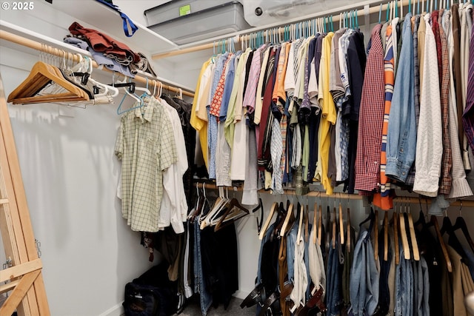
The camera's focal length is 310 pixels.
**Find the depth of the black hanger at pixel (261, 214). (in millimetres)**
2189 mm

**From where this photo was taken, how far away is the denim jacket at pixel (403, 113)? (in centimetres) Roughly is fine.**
120 cm

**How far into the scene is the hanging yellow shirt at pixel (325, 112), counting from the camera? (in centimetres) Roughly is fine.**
138 cm

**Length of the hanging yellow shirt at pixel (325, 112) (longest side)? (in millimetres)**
735 mm

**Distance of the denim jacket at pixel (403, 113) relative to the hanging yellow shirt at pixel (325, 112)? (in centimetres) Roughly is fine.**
31 cm

